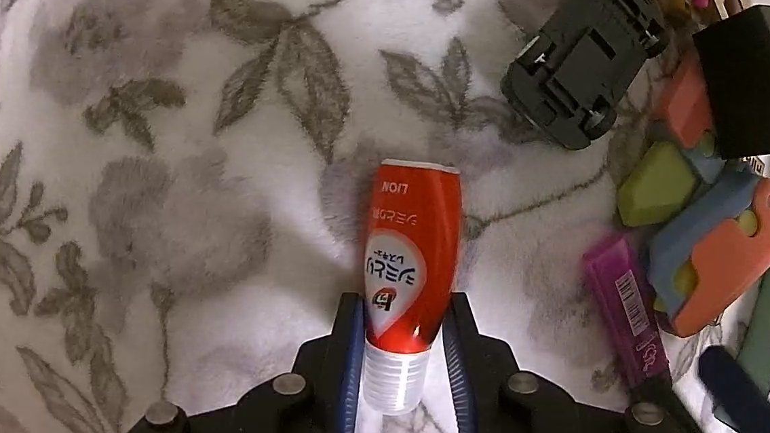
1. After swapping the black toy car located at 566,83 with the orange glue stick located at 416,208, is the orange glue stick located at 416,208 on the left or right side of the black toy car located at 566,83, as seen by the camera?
Right.
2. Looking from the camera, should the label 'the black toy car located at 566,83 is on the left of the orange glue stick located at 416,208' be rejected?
Yes.
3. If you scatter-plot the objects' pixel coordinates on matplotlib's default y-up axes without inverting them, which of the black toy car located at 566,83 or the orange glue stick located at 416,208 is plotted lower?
The black toy car.
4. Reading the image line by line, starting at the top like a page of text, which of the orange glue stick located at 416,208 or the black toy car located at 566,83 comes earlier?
The black toy car.
